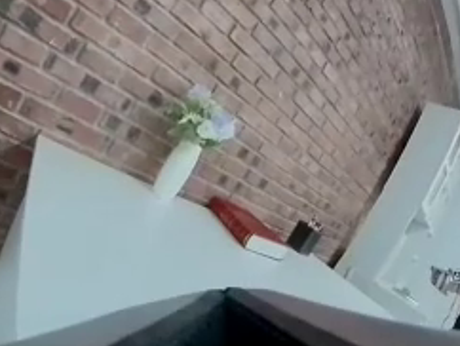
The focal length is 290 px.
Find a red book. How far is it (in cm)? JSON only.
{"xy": [238, 219], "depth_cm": 87.3}
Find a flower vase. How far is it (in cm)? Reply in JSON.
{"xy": [175, 173], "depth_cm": 79.4}
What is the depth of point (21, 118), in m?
0.621
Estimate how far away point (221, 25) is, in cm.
81.3
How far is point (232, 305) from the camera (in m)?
0.101
